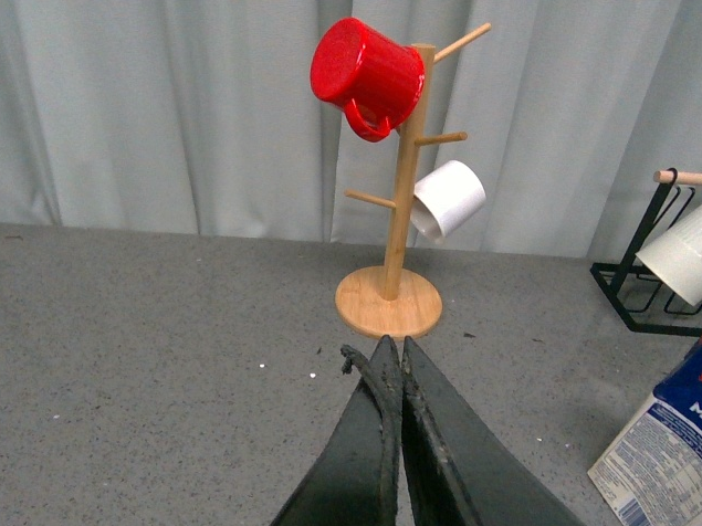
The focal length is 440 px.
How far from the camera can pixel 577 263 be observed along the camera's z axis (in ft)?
2.15

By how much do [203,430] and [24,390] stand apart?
7.02 inches

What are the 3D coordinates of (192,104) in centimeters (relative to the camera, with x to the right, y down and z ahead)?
(-20.1, -20.1, 56.1)

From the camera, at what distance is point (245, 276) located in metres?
0.57

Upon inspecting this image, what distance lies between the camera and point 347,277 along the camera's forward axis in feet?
1.85

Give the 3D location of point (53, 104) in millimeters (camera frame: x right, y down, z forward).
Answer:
(-371, -198, 548)

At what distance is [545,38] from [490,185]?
0.18 m

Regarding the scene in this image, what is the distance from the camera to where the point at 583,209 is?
627 mm

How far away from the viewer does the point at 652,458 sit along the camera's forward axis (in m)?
0.31

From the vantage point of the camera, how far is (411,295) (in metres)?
0.54

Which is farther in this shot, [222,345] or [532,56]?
[532,56]

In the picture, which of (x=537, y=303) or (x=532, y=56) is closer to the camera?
(x=532, y=56)

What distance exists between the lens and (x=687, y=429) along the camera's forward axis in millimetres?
289

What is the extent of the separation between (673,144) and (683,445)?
446 millimetres

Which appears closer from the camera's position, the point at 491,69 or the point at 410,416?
the point at 410,416

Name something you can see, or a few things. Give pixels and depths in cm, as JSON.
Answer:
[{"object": "red mug", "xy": [367, 66], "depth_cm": 33.1}]

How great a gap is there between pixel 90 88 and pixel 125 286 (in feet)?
0.80

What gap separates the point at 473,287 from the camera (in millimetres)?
586
